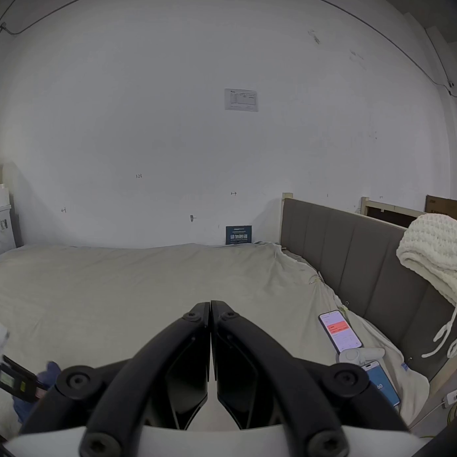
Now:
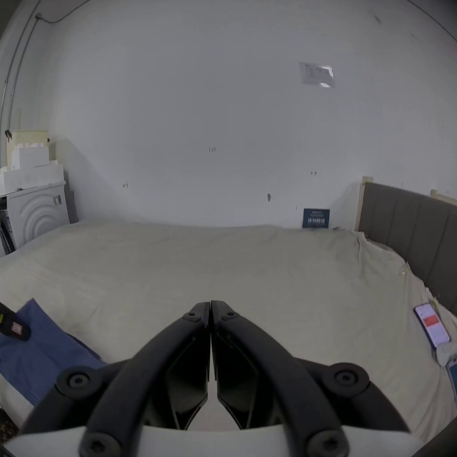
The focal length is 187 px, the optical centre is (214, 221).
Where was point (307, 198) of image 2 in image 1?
[229, 216]
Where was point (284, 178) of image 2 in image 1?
[205, 200]
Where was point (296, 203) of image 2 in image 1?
[218, 222]
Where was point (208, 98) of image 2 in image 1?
[136, 126]
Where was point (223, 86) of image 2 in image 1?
[151, 114]
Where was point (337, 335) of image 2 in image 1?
hidden
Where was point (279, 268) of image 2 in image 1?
[189, 284]
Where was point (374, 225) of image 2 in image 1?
[291, 238]
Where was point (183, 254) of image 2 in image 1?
[109, 275]
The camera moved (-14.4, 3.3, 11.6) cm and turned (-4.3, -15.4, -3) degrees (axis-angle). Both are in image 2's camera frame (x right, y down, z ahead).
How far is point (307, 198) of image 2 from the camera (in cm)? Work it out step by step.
Same point in image 1: (229, 216)
Lens distortion: too large to triangulate
Estimated depth ≈ 104.7 cm
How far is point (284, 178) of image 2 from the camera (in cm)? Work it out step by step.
Same point in image 1: (205, 200)
Lens distortion: too large to triangulate
Estimated depth ≈ 104.6 cm
